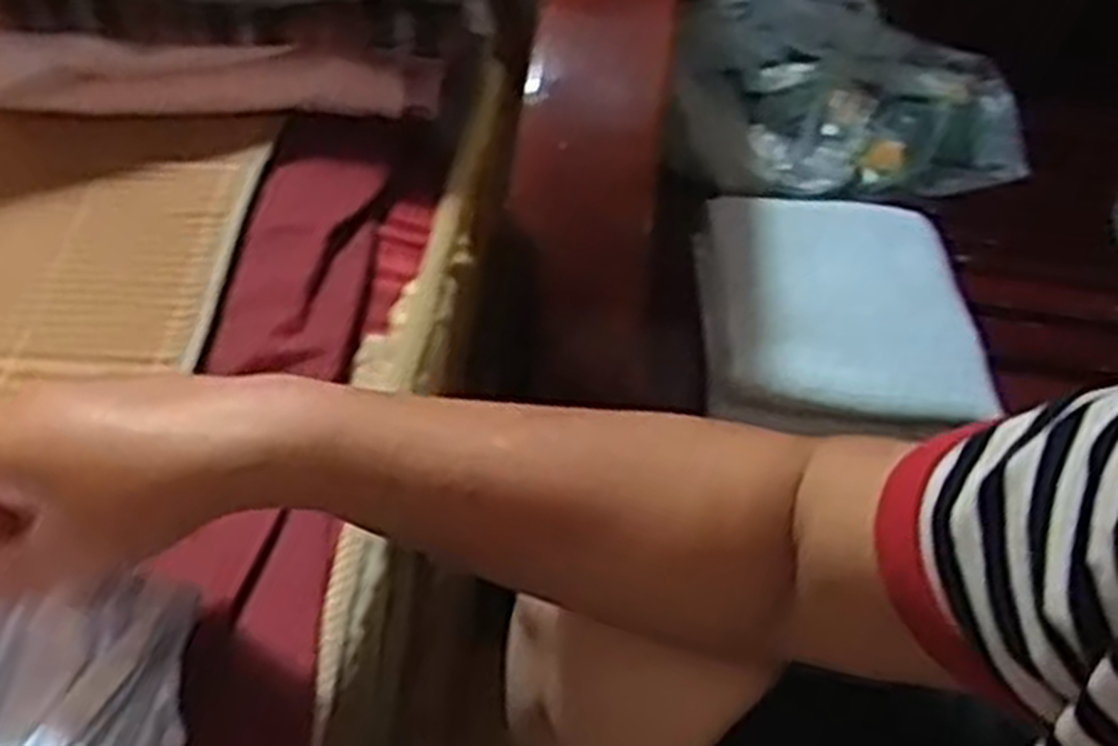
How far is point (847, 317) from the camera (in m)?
0.759
